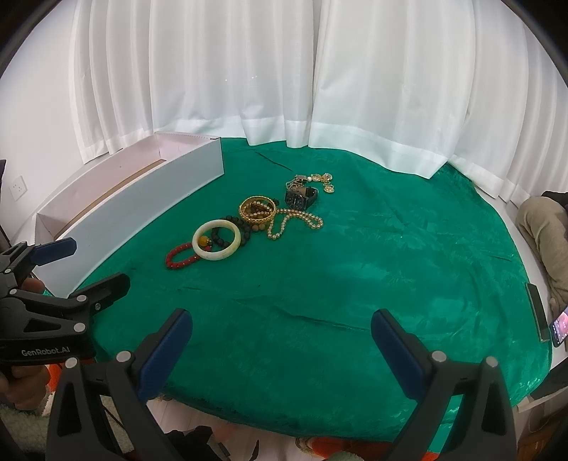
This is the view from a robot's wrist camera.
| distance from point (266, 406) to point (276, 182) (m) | 0.445 |
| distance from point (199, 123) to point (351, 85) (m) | 0.543 |
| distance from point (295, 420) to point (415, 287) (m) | 0.254 |
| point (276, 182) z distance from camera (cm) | 49.9 |
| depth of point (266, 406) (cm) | 18.5 |
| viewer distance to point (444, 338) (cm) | 22.5 |
